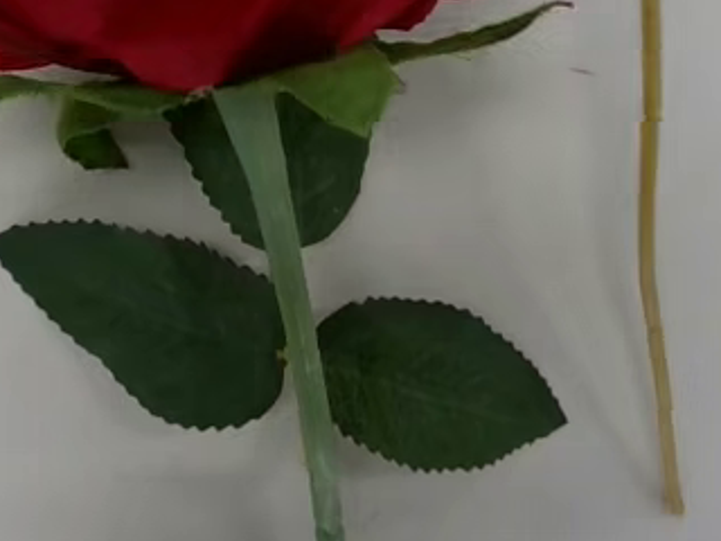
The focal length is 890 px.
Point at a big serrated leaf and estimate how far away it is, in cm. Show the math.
Position in the image: (402, 382)
Edge pixels: (440, 305), (440, 469)
Span in the image = 469 - 305 = 164 px
Actual span ≈ 3.2 cm
Depth = focal length × actual span / span in the image = 890 × 3.2 / 164 = 17.4 cm
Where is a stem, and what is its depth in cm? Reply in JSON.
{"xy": [251, 120], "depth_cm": 12.1}
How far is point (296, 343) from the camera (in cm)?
15.7
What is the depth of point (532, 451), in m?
0.186
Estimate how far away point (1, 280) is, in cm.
15.8
